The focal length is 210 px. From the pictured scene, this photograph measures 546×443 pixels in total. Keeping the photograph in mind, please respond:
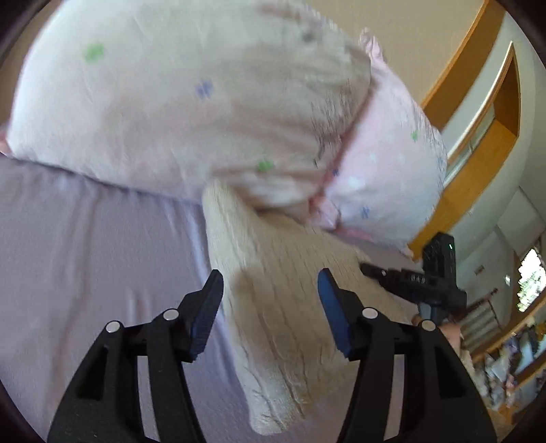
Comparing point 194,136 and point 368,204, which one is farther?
point 368,204

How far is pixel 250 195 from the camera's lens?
266 mm

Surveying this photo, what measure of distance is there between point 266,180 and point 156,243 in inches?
5.99

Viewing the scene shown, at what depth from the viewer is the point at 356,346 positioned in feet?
0.21

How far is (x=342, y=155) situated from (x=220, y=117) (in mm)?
243

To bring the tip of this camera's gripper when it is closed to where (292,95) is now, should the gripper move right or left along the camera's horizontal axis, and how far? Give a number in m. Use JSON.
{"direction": "right", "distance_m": 0.024}

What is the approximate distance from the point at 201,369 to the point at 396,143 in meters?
0.44

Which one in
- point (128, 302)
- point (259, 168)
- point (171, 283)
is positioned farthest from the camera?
point (259, 168)

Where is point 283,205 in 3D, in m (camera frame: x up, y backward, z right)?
(0.024, -0.294, 0.017)

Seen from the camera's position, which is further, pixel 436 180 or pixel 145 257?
pixel 436 180

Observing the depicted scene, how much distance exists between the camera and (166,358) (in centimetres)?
5.2

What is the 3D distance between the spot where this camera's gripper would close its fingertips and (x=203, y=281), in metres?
0.09

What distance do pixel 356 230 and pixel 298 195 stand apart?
0.678 feet

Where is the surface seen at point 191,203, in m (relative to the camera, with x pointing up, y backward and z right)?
(0.024, -0.240, -0.097)

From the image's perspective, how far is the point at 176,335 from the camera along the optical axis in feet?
0.22

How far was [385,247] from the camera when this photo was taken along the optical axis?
0.54 meters

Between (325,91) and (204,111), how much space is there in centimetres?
16.0

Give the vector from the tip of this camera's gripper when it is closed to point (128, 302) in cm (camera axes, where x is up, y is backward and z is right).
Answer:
(-2.9, 0.0, -11.4)

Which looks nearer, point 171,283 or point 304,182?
point 171,283

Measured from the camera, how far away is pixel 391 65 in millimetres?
324

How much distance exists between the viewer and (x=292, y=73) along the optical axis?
0.20m

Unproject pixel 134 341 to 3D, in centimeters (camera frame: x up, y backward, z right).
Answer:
(-4.7, -6.0, -5.4)

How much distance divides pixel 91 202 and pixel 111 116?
3.69 inches

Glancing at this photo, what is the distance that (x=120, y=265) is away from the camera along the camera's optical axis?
145 millimetres

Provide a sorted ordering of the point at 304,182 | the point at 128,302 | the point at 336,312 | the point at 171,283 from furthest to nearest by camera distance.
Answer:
the point at 304,182 → the point at 171,283 → the point at 128,302 → the point at 336,312

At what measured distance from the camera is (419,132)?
33.7cm

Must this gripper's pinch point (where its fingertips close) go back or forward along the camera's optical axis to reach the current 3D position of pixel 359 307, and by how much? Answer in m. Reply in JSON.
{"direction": "back", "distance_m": 0.047}
